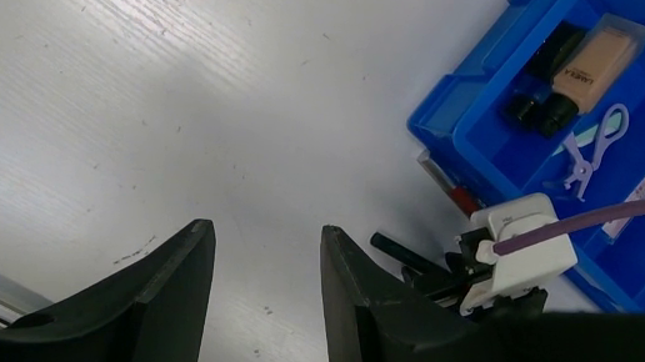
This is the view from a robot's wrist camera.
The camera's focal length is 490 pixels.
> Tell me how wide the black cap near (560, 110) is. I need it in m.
0.030
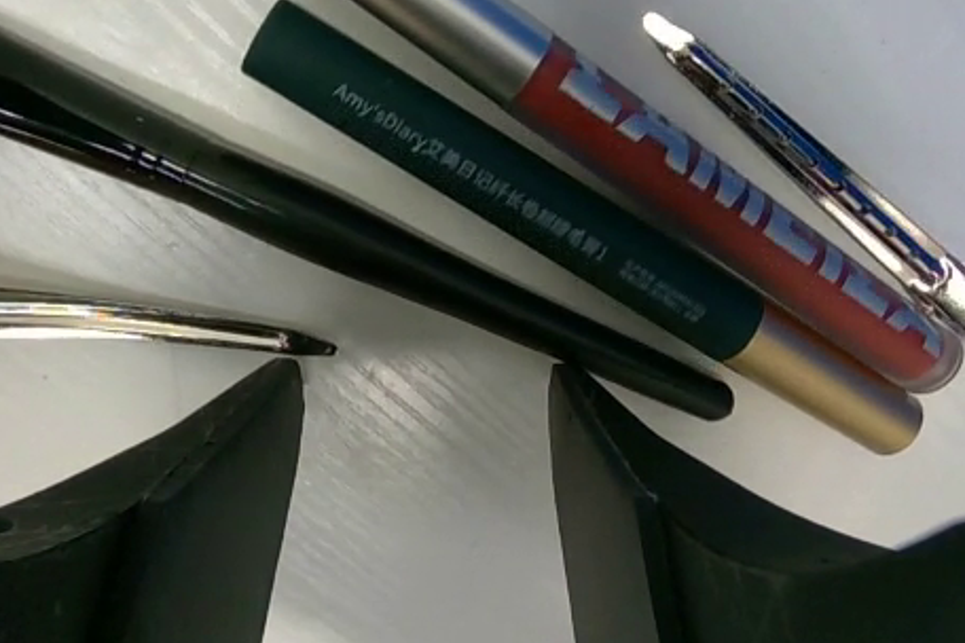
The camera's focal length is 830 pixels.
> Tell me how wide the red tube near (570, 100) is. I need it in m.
0.013
